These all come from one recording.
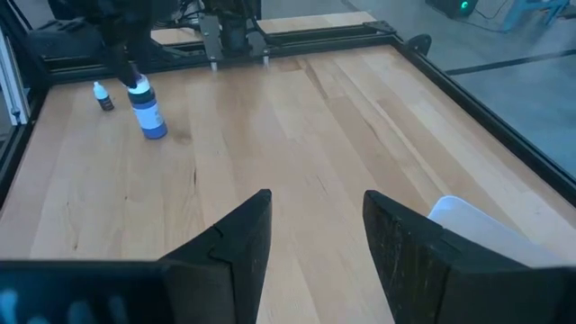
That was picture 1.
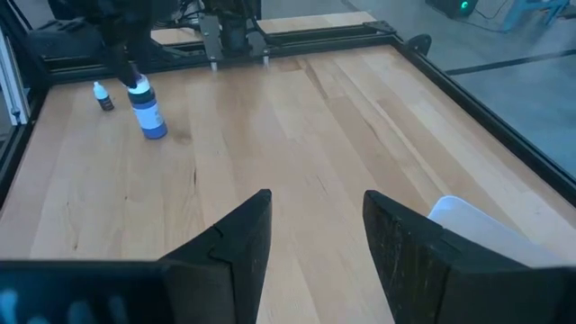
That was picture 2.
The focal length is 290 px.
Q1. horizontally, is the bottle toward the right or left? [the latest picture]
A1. Left

